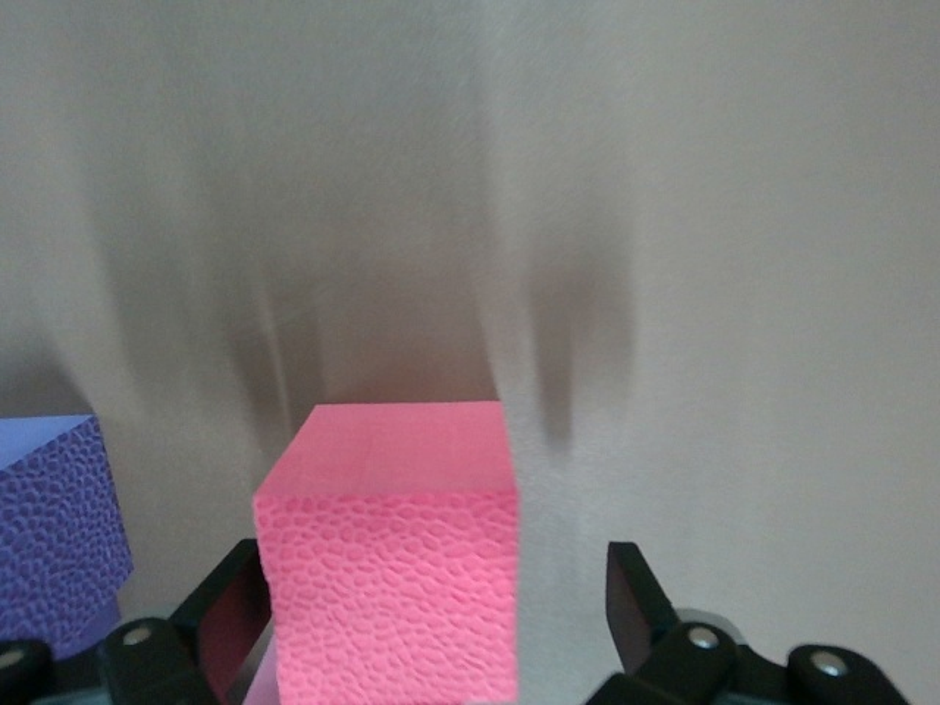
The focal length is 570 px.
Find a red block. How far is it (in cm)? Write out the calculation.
Position in the image: (389, 550)
Endpoints: (260, 553), (516, 553)
Span in pixels = 516 - 260 = 256 px
Physical span ≈ 5.6 cm
Depth = focal length × physical span / span in pixels = 570 × 5.6 / 256 = 12.5 cm
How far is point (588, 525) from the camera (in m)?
0.20
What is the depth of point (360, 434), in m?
0.16
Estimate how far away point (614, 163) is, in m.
0.17
